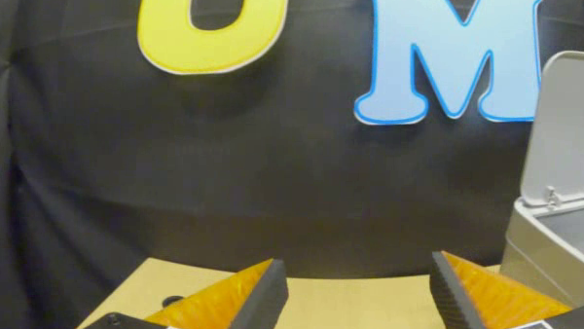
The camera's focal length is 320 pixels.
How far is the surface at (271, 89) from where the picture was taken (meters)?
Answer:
roughly 0.511 m
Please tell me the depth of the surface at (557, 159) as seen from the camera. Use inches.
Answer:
roughly 11.0 in
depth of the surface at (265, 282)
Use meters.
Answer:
roughly 0.130 m
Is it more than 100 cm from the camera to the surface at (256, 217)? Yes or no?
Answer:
no
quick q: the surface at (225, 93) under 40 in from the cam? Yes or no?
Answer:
yes
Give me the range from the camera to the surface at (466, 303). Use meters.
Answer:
roughly 0.089 m
